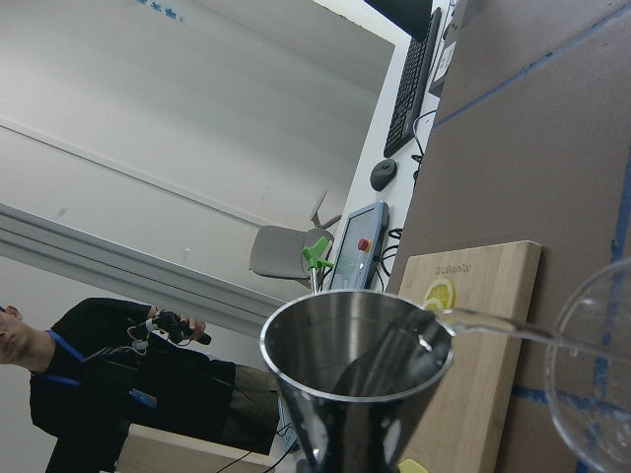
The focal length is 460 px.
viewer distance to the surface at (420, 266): 24.5 inches
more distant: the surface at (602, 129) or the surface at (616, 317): The surface at (602, 129)
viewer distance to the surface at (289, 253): 86.7 inches
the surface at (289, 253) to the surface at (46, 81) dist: 61.7 inches
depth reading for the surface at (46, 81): 93.7 inches
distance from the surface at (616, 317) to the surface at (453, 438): 7.5 inches
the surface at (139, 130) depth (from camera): 97.9 inches
